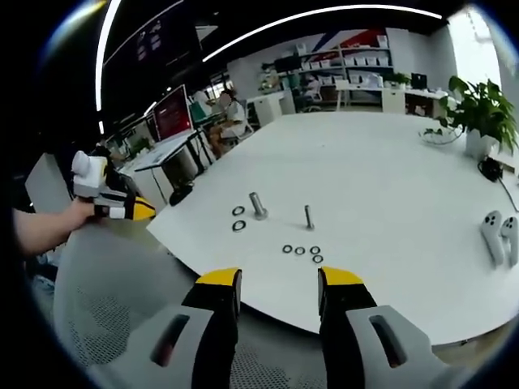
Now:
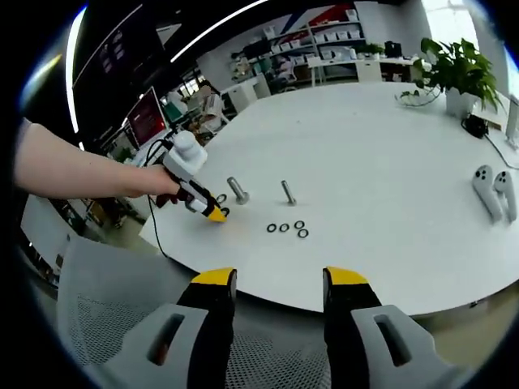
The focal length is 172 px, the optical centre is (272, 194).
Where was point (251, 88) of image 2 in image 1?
[277, 102]
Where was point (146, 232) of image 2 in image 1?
[154, 226]
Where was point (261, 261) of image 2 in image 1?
[271, 279]
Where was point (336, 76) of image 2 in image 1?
[360, 101]
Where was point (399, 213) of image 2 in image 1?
[409, 250]
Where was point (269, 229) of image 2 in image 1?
[285, 250]
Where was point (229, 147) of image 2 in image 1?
[251, 158]
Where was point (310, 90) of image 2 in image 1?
[335, 113]
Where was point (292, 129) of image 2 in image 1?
[316, 152]
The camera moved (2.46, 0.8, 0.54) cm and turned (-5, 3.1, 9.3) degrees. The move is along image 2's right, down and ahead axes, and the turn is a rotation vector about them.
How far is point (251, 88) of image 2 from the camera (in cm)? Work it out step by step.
Match in image 1: (277, 102)
Lens distortion: too large to triangulate
Estimated depth ≈ 331.2 cm
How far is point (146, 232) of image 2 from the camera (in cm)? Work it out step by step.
Match in image 1: (154, 226)
Lens distortion: too large to triangulate
Estimated depth ≈ 48.5 cm
